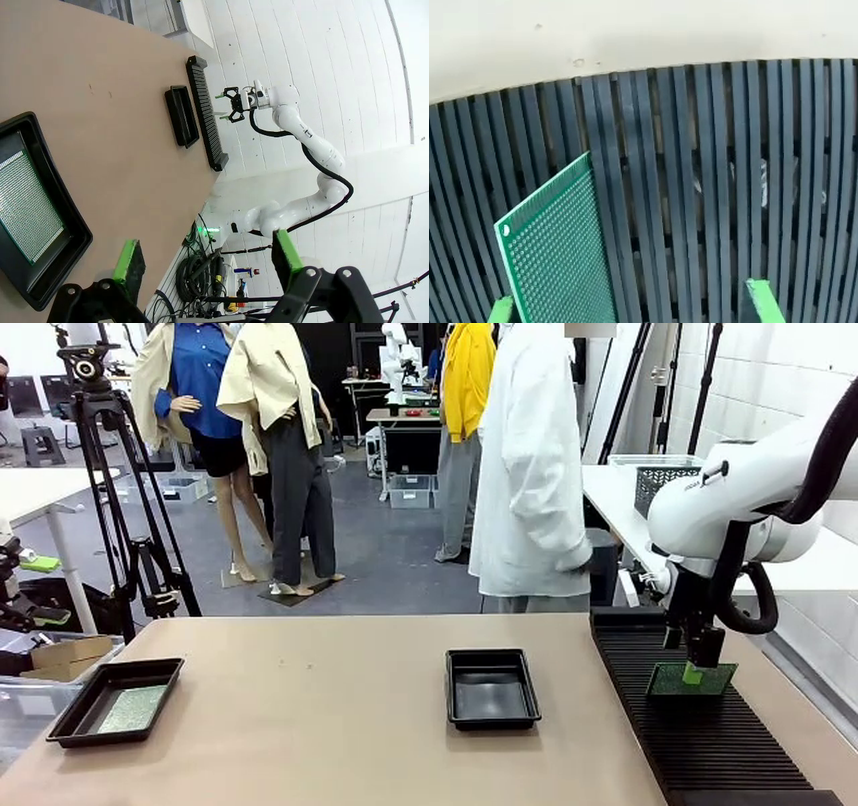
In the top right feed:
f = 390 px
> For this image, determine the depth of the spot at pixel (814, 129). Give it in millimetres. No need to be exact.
Approx. 173 mm.
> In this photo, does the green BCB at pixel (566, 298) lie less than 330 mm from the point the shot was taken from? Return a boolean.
True
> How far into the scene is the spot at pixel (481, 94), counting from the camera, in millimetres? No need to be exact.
Approx. 164 mm.
